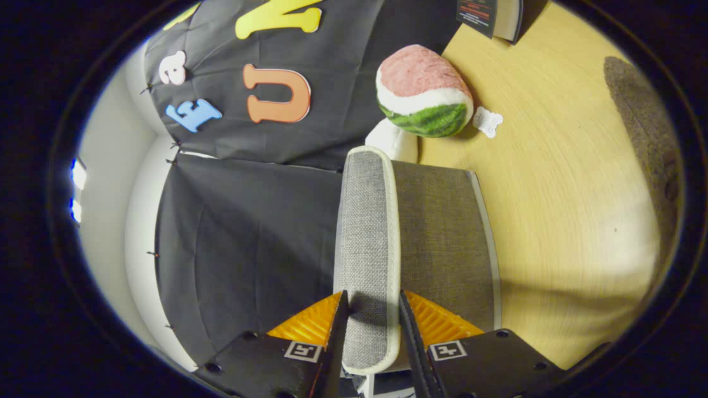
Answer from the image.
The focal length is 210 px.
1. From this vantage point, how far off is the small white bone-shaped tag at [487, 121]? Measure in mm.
235 millimetres.
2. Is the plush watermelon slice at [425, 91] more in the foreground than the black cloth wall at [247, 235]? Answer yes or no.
Yes
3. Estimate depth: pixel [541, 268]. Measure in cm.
The depth is 12.3 centimetres.
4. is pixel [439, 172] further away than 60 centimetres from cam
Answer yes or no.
No
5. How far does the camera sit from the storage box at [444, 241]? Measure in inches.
The depth is 7.4 inches.
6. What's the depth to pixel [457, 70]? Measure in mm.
Looks like 305 millimetres.
